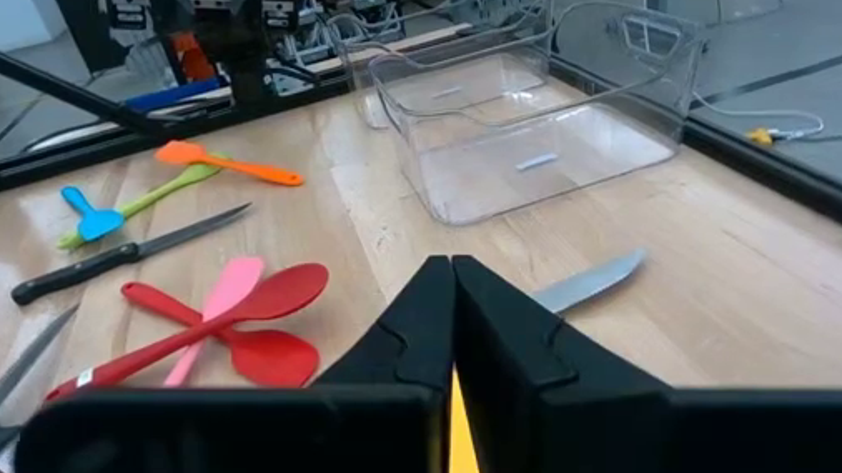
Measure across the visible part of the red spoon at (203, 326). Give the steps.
True size ~ 19.8 cm
Opposite edges: (51, 392), (326, 274)
Apparent size = sqrt((326 - 51)**2 + (392 - 274)**2) = 299 px
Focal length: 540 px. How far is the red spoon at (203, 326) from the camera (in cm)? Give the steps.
Distance from the camera = focal length * true size / apparent size = 540 * 19.8 / 299 = 35.8 cm
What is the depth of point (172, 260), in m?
0.472
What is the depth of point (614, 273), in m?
0.346
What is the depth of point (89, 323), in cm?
41.8
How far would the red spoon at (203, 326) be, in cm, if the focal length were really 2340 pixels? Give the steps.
Distance from the camera = focal length * true size / apparent size = 2340 * 19.8 / 299 = 155.0 cm
